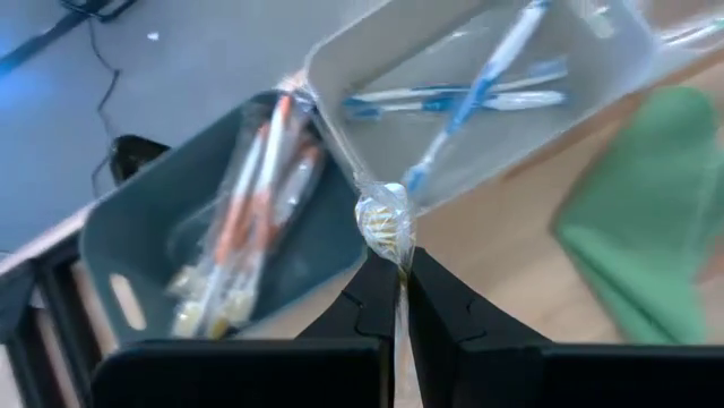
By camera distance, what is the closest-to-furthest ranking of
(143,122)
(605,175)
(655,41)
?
1. (655,41)
2. (605,175)
3. (143,122)

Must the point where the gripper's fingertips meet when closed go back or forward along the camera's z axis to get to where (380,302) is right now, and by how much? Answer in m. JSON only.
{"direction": "back", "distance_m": 0.038}

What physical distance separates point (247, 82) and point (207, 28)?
0.278 meters

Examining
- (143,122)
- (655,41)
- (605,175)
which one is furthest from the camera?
(143,122)

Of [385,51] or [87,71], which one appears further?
[87,71]

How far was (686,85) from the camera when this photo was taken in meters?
0.287

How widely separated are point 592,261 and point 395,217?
0.791 feet

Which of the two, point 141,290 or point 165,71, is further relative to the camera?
point 165,71

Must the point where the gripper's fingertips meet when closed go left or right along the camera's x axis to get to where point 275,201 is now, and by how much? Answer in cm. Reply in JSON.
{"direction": "left", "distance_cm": 8.0}

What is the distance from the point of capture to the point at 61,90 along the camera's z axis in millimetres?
1426

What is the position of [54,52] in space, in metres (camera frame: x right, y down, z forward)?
(-1.240, -0.617, 1.452)

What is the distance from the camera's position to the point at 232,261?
0.972 feet

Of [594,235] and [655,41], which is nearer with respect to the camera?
[655,41]

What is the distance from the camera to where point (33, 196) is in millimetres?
1390

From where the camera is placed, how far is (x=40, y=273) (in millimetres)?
348

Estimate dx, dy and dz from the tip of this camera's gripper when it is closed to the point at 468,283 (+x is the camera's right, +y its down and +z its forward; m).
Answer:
(0.076, 0.044, 0.193)

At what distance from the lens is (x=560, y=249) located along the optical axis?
292 millimetres

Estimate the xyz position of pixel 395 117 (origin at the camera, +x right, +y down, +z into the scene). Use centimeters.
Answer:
(2.7, -7.7, 31.8)

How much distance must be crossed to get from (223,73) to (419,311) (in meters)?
1.438

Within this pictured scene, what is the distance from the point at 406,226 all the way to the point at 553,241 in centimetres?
23.5

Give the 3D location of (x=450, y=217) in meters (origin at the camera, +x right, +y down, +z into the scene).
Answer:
(0.073, 0.009, 0.311)

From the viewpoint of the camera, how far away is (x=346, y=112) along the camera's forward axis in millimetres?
309

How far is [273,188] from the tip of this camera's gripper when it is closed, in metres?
0.194

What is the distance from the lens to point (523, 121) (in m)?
0.302

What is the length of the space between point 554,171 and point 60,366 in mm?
482

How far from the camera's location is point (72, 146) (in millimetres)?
1388

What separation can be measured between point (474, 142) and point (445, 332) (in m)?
0.268
